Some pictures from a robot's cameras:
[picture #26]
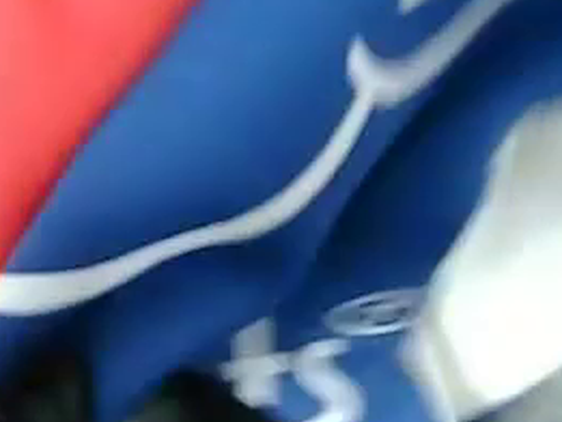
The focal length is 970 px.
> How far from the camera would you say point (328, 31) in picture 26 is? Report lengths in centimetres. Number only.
10.3
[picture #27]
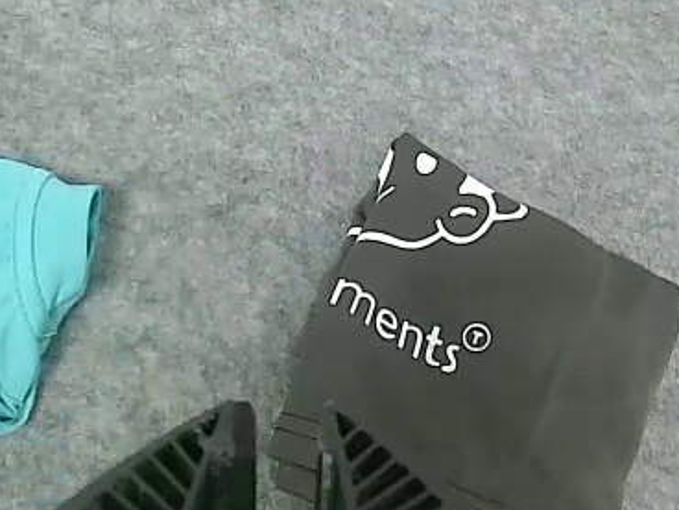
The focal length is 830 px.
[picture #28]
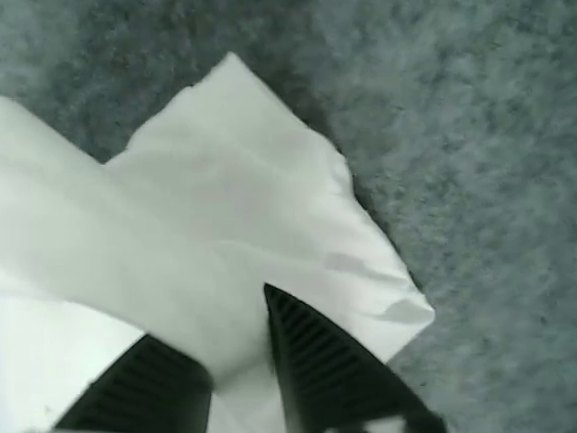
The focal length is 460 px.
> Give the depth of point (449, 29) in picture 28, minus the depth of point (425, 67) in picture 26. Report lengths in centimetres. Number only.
5.8
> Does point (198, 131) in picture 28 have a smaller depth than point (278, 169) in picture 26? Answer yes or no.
no
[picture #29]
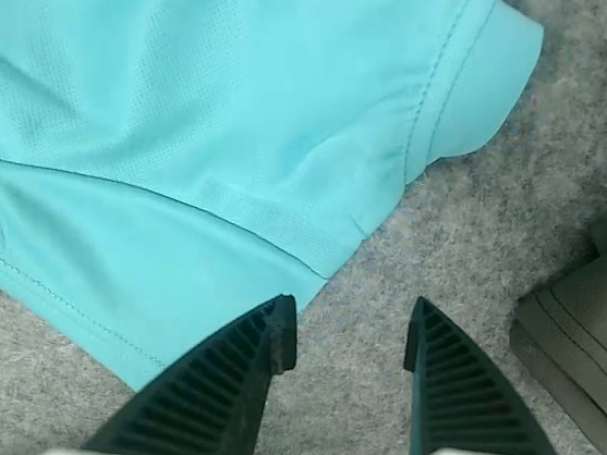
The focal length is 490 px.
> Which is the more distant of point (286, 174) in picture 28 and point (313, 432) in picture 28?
point (286, 174) in picture 28
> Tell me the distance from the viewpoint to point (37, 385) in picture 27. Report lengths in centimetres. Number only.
32.1
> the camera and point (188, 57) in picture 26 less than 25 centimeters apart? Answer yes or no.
yes
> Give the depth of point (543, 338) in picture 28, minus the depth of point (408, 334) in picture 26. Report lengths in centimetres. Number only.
5.1
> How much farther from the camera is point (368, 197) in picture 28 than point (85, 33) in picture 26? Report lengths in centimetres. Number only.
8.2
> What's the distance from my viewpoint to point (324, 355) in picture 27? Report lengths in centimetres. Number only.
33.3
